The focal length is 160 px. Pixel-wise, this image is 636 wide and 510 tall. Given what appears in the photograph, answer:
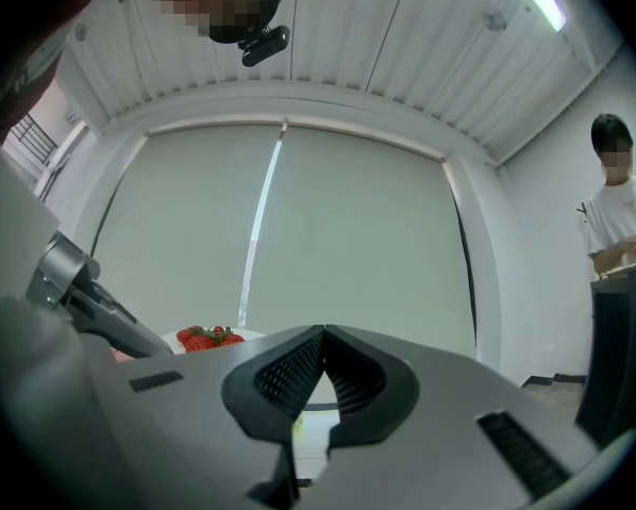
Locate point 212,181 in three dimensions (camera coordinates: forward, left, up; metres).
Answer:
(1.011, 0.792, 0.533)

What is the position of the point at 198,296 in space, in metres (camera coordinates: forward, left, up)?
(0.822, 0.703, -0.251)

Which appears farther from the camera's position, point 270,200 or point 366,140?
point 366,140

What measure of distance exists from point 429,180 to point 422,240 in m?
0.68

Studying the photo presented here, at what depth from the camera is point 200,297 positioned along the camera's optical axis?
821mm

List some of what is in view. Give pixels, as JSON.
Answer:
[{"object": "strawberries", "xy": [210, 339]}, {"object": "person", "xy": [618, 207]}]

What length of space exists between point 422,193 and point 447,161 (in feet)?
2.32

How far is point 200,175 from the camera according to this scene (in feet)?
3.33

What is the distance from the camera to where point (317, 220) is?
3.300 feet

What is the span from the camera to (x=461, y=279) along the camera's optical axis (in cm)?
102.6

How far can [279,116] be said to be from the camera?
3.811 ft

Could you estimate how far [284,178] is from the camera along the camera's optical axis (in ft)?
3.50

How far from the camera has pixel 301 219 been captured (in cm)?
99.8

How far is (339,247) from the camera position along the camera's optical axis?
3.202 ft

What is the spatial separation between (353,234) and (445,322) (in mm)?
913

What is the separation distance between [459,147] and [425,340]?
2.01m

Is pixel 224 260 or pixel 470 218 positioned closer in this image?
pixel 224 260
